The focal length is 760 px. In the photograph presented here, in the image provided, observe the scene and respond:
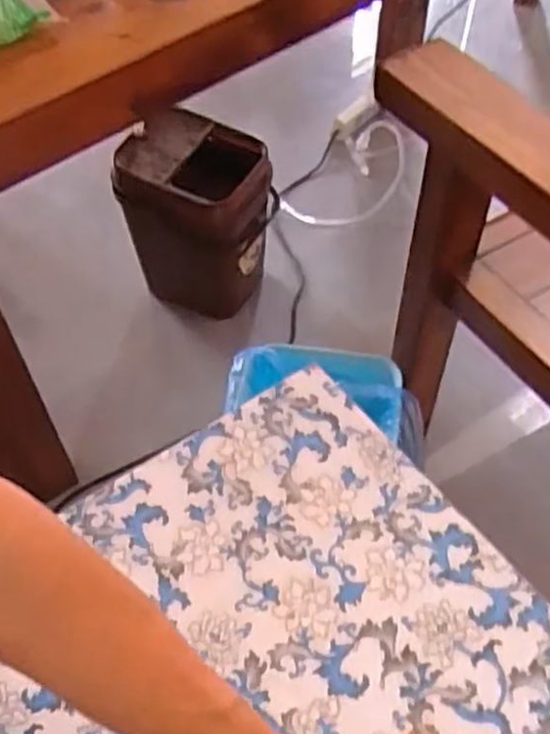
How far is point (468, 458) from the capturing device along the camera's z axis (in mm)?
1838

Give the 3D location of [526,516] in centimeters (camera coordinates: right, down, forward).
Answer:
(39.9, 24.3, 125.7)

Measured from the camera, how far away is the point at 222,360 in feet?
4.863

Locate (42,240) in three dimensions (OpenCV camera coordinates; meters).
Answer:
(-0.491, -0.265, 1.567)

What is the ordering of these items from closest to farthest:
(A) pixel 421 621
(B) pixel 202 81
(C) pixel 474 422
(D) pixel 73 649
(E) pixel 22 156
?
1. (D) pixel 73 649
2. (A) pixel 421 621
3. (E) pixel 22 156
4. (B) pixel 202 81
5. (C) pixel 474 422

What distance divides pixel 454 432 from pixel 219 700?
5.137 feet

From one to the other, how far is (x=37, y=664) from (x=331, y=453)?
359 millimetres

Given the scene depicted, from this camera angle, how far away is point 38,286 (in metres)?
1.558

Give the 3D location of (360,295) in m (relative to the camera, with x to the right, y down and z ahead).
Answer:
(0.165, -0.139, 1.535)

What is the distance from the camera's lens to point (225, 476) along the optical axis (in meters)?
0.626

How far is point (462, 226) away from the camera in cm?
89.8

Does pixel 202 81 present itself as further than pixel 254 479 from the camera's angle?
Yes

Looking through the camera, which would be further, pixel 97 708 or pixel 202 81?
pixel 202 81

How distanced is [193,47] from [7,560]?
0.589m

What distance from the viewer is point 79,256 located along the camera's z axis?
5.035ft

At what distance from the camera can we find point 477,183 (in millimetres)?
828

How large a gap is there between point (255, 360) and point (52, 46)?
500 millimetres

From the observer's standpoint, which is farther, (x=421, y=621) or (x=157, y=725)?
(x=421, y=621)

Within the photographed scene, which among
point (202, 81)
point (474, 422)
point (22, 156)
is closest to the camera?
point (22, 156)

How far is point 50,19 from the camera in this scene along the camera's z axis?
2.458 ft

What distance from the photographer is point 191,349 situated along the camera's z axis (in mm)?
1493

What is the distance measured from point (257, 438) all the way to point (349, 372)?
432 mm

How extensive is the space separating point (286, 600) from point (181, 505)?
11.4 cm
